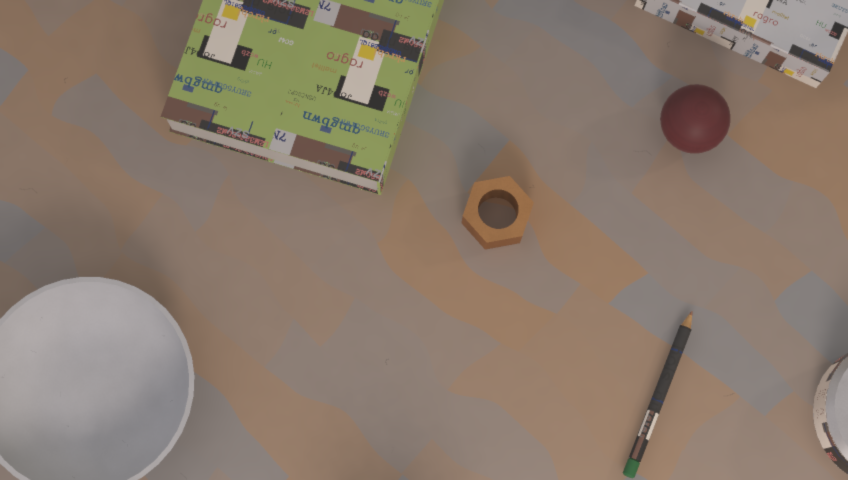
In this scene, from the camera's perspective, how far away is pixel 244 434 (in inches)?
33.07

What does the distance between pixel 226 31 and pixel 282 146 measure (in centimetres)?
8.2

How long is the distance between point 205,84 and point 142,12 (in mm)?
82

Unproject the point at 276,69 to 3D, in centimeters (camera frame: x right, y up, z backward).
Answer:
(-9.1, 10.5, -85.8)

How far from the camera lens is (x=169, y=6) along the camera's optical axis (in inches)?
35.42

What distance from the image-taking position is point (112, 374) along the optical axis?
2.766 ft

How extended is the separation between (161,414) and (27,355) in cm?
8.9

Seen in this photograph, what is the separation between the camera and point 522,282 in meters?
0.862

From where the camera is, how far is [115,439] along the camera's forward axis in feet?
2.738

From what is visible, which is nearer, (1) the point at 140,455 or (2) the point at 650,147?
(1) the point at 140,455

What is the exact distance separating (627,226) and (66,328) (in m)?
0.350

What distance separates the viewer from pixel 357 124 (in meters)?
0.851

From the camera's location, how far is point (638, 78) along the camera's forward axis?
0.892 metres

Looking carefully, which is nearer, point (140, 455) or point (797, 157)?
point (140, 455)

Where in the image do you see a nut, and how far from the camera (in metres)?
[506,193], 0.858 metres

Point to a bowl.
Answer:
(91,382)

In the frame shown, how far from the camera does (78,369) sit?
0.844 meters

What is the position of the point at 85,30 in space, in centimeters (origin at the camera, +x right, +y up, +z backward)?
(-21.7, 13.4, -89.6)
